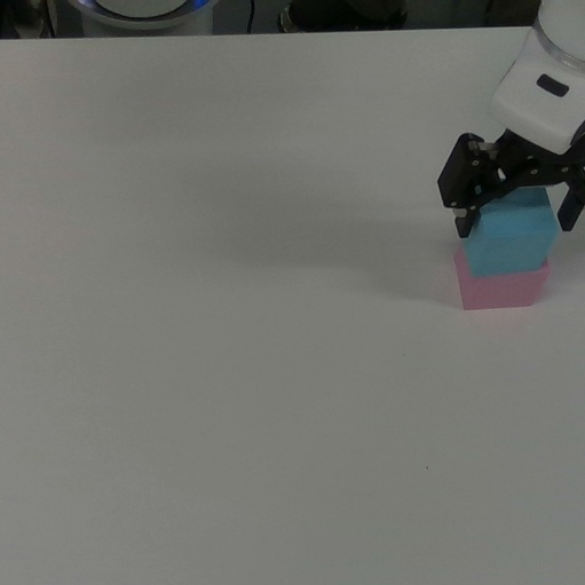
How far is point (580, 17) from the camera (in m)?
0.676
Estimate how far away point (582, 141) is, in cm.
76.2
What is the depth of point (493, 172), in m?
0.843
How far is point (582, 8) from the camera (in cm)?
67.3
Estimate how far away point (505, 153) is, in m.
0.805
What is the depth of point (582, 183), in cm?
83.5
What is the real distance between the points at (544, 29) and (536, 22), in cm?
1.5
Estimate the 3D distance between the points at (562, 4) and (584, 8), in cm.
1.8
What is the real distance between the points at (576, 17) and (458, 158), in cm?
16.2
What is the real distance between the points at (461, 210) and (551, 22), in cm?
19.3
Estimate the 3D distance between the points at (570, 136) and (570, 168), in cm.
12.6
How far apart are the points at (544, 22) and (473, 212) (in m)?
0.184
